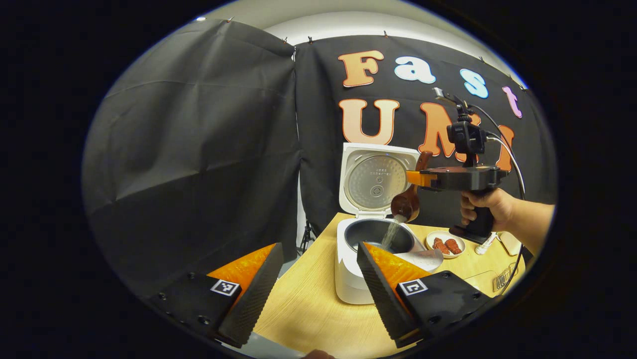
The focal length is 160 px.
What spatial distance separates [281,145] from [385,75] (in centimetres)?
77.7

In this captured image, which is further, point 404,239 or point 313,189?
point 313,189

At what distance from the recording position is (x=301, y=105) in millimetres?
954

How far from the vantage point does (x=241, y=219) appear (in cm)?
66.5

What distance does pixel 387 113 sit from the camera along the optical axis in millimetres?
716

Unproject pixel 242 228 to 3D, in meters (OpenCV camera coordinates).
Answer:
(-0.364, 0.254, 0.670)

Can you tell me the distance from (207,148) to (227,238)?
44.4 centimetres

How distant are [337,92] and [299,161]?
57.5 centimetres

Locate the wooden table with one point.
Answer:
(308, 308)

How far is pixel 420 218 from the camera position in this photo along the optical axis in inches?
29.16

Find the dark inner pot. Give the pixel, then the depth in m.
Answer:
(376, 234), 0.504 m

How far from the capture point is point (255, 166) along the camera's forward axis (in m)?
0.724

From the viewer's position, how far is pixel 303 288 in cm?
34.2

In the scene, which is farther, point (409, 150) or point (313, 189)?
point (313, 189)

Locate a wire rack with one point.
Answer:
(502,281)

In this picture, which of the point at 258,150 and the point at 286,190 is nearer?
the point at 258,150

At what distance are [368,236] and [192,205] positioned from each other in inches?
25.50

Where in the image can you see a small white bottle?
(485, 245)

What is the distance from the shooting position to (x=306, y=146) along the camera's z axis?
1.029m

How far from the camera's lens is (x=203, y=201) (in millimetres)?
487

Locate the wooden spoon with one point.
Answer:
[405,204]

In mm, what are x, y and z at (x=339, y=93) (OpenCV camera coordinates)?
(128, -606, 830)

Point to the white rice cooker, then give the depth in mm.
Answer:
[349,269], 241 mm
